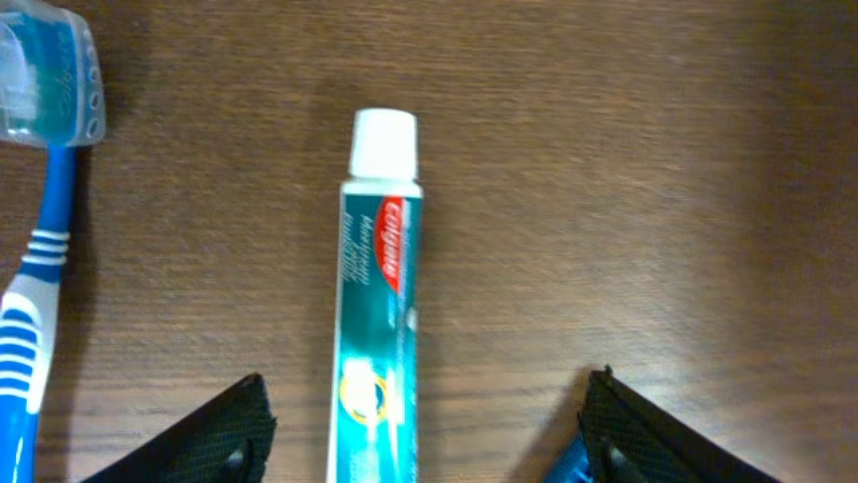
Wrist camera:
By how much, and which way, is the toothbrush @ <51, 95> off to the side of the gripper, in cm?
For the toothbrush @ <51, 95>: 9.6 centimetres to the left.

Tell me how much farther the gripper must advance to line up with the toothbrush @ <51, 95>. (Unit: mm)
Looks like 44 millimetres.

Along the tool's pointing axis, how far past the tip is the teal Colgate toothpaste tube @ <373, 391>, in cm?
1.7 centimetres in the pointing direction.

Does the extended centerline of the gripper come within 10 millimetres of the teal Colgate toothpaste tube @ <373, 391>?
No.

